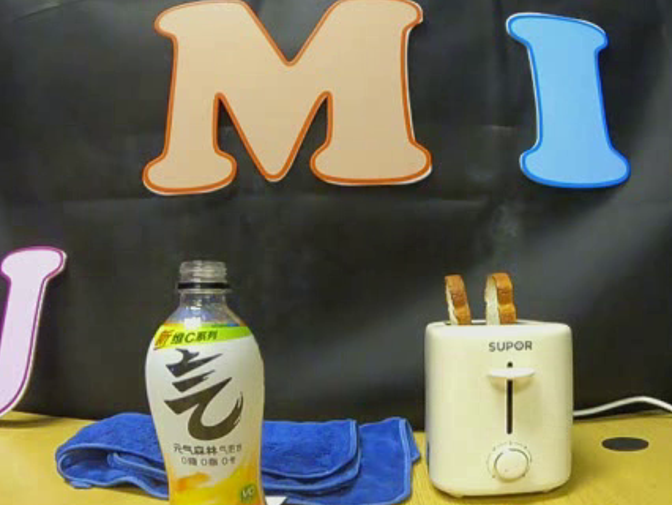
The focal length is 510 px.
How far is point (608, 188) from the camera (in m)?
0.59
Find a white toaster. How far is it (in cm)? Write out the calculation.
Position in the image: (499, 365)
Edge pixels: (426, 409), (571, 407)
Size in pixels = sqrt((571 - 426)**2 + (409 - 407)**2) = 145 px
True size ~ 11.5 cm
Distance from the camera = focal length * true size / size in pixels = 510 * 11.5 / 145 = 40.4 cm
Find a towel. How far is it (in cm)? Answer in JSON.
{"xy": [332, 464], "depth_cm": 41.8}
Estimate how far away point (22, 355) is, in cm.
55.2
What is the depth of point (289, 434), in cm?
47.8
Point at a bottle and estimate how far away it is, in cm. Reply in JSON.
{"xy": [205, 365], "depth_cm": 21.7}
